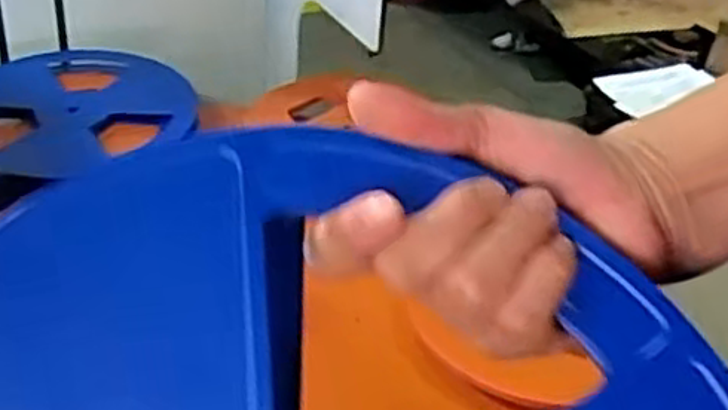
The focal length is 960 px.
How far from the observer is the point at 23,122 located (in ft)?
3.995

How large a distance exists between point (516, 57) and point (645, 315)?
2.415 meters

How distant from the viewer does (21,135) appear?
1.193 metres

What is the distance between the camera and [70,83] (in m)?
1.322

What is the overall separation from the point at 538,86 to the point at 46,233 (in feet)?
7.932

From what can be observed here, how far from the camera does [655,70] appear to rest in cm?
227.9

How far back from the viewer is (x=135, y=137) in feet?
3.976

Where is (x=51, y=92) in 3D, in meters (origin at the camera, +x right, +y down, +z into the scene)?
(-0.427, -0.153, 1.273)

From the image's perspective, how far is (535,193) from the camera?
0.334 meters

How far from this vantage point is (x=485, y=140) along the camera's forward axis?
346 mm

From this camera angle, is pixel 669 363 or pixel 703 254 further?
pixel 703 254

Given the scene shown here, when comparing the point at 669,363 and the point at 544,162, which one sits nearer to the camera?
the point at 669,363

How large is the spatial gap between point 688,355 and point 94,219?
0.668 feet

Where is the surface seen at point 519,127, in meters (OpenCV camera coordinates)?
(0.057, -0.029, 0.353)

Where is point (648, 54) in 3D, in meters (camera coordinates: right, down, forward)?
(0.714, -0.383, 2.433)

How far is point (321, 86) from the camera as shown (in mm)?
1349

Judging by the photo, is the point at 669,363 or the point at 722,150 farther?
the point at 722,150

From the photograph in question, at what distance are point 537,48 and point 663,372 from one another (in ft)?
7.953

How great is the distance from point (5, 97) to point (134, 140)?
0.199 metres

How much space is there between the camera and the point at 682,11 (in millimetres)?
2545

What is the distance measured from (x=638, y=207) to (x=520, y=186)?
42mm
